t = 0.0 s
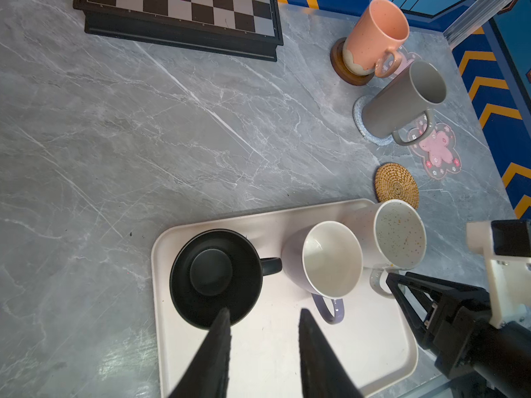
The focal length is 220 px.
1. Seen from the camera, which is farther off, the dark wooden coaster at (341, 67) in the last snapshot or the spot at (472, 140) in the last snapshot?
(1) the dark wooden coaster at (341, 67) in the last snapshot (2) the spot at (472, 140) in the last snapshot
2
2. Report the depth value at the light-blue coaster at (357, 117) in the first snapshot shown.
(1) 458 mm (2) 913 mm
1
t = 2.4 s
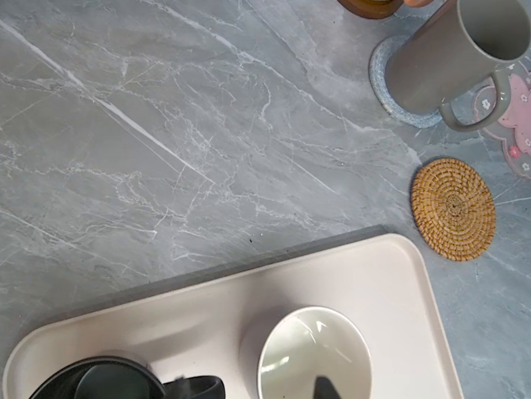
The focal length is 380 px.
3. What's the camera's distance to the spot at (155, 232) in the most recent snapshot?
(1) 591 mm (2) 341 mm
2
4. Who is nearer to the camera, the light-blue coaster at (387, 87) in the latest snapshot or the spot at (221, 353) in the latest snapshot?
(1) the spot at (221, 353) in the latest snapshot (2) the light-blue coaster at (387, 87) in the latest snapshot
1
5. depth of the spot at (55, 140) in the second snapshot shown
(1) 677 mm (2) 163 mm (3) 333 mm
3
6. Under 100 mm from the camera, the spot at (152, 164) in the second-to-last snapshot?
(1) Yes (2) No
2
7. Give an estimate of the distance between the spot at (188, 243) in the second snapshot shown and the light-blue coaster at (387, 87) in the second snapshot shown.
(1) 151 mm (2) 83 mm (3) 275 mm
3
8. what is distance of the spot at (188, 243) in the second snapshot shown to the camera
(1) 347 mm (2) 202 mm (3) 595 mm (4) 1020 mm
1
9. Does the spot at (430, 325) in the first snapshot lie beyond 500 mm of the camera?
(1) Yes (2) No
2
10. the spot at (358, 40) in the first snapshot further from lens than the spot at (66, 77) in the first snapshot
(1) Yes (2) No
1
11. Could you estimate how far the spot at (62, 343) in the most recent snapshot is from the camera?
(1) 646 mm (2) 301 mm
2
